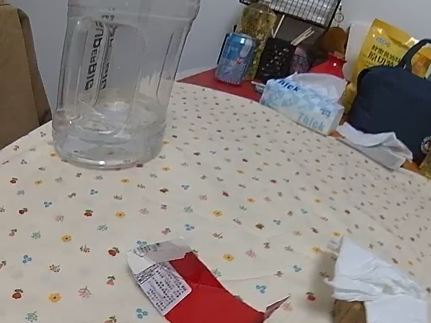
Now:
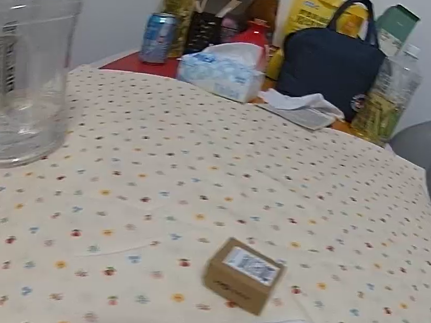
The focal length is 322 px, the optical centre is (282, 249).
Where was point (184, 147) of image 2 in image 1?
[284, 175]
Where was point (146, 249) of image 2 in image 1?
[271, 279]
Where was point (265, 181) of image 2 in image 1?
[364, 219]
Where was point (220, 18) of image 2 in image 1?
[294, 46]
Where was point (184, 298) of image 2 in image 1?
out of view
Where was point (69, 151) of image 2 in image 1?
[168, 163]
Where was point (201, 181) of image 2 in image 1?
[308, 212]
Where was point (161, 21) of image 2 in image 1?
[241, 41]
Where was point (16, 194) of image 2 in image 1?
[114, 201]
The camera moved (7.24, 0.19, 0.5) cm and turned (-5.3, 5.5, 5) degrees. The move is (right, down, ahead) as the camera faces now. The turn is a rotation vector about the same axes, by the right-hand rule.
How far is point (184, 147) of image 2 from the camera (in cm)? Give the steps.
Match in image 1: (284, 175)
Lens distortion: too large to triangulate
Depth by eye ≈ 34.9 cm
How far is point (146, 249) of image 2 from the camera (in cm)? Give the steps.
Match in image 1: (271, 279)
Lens distortion: too large to triangulate
Depth by eye ≈ 22.6 cm
